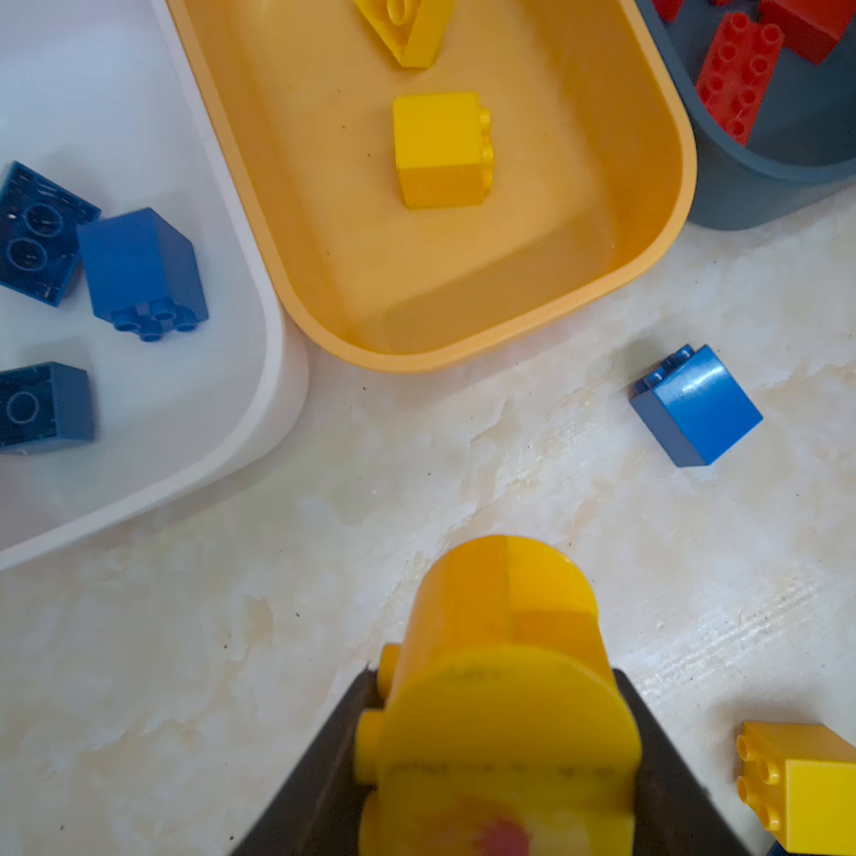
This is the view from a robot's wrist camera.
Q: In the wrist camera image, which vertical direction is the square yellow brick at column 444, row 153 from the yellow tub at column 401, row 287? Reply with down or up.
A: Up
Q: Is the 3 cm opening of the gripper wide enough for the square yellow brick at column 444, row 153? Reply YES or NO.
A: NO
